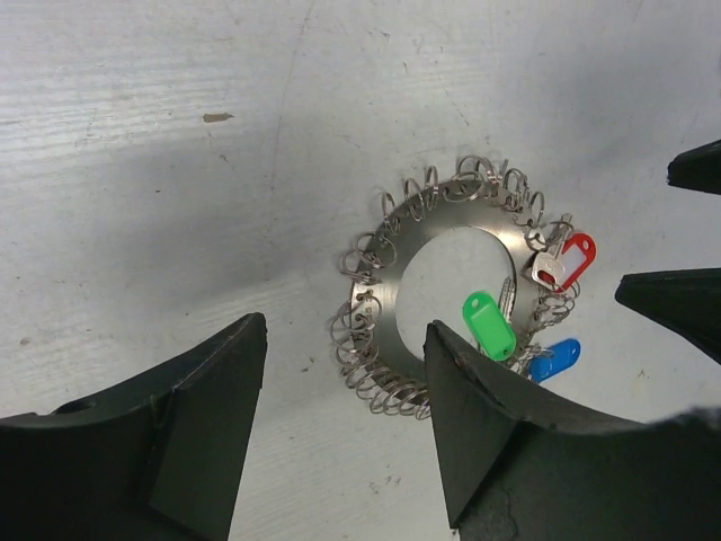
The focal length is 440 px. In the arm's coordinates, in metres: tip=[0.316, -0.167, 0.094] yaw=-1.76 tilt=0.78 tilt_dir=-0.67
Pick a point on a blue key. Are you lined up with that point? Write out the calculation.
Blue key: pixel (567, 352)
Spot straight below the gripper: (284, 278)
Gap right in the picture ~ 0.204 m
Gap up in the picture ~ -0.072 m
Picture right, in the arm's axes = (cos(yaw), sin(yaw)) = (cos(-1.76), sin(-1.76)) = (-0.188, -0.982)
Picture up, in the arm's axes = (-sin(yaw), cos(yaw)) = (0.982, -0.188)
Move = gap right * picture right + gap up * picture up = 0.204 * (-0.188, -0.982) + (-0.072) * (0.982, -0.188) = (-0.109, -0.187) m
Target = tip + move = (0.316, -0.167) + (-0.109, -0.187) = (0.207, -0.354) m
Length of the move = sqrt((-0.109)**2 + (-0.187)**2) = 0.216 m
Lined up (within 0.02 m)? 0.216 >= 0.02, so no
